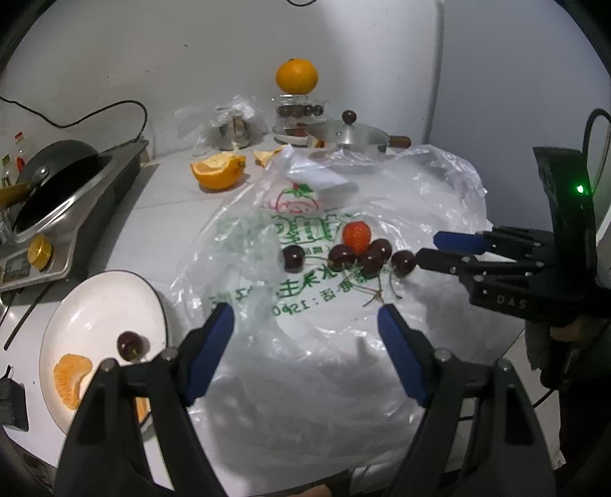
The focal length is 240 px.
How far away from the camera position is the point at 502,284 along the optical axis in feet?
0.331

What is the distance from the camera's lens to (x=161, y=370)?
0.061 m

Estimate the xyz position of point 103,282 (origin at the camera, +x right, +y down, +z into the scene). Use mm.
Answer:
(-220, 39, 185)

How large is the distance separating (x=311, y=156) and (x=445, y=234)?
15.4 centimetres

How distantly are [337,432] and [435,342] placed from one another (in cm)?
12.0

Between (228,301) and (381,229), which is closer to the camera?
(228,301)

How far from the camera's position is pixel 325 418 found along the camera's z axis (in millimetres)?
135

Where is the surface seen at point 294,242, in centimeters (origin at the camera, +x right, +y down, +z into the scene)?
(-1.1, -0.5, 27.7)

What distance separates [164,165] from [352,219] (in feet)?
1.554

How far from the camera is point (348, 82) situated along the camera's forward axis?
57.4cm

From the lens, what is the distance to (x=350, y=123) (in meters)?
0.399

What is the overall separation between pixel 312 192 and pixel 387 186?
88mm

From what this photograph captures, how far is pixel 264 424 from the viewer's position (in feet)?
0.427

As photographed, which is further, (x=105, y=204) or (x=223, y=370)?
(x=105, y=204)

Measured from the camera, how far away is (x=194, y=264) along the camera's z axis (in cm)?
20.5

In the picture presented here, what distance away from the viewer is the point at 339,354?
0.177 meters

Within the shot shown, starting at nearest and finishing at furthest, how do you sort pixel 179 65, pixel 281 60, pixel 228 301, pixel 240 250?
pixel 228 301 < pixel 240 250 < pixel 179 65 < pixel 281 60

